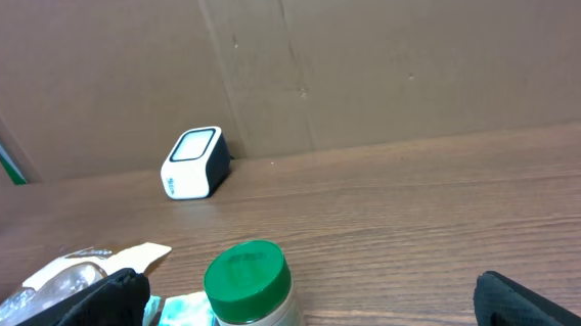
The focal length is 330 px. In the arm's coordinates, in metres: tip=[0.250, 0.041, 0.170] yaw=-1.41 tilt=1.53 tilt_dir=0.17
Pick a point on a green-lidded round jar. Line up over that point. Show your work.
Green-lidded round jar: at (249, 279)
Going straight down, the gripper lands: below the picture
Error right in the picture ≈ -0.075 m
Error up in the picture ≈ 0.114 m
Picture right, in the arm's axes = (cos(yaw), sin(yaw)) = (cos(-1.41), sin(-1.41)) = (0.160, -0.987)
Picture up, in the arm's axes = (-sin(yaw), cos(yaw)) = (0.987, 0.160)
Move = error right × picture right + error up × picture up = -0.075 × (0.160, -0.987) + 0.114 × (0.987, 0.160) = (0.101, 0.092) m
New position = tip + move = (0.250, 0.041) + (0.101, 0.092) = (0.351, 0.133) m
Distance to move = √(0.101² + 0.092²) = 0.137 m
Already lined up (within 0.02 m)? 0.137 ≥ 0.02, so no
